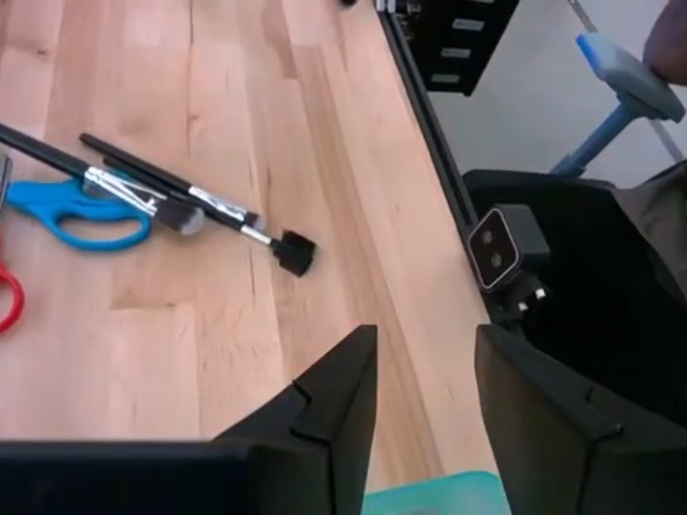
In this photo, the way the brush handle at (45,152) must go, left or right, to reach the teal bin at (464,494) is right.
The vertical direction in the picture that takes the brush handle at (45,152) to the teal bin at (464,494) is down.
